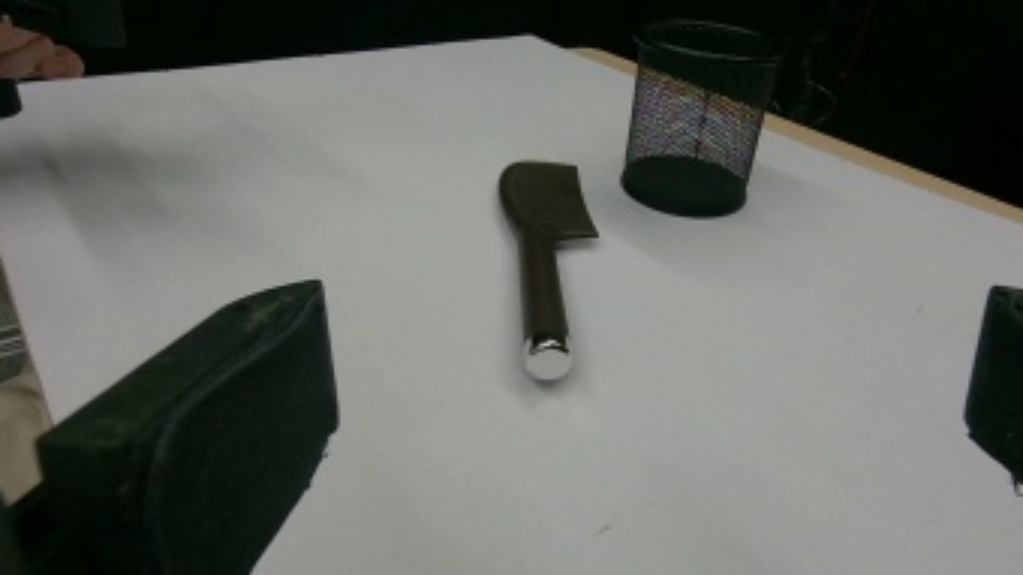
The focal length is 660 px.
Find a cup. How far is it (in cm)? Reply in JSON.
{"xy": [708, 61], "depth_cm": 35.0}
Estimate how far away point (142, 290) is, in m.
0.291
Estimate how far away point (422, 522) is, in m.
0.204
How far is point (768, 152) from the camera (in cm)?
50.7
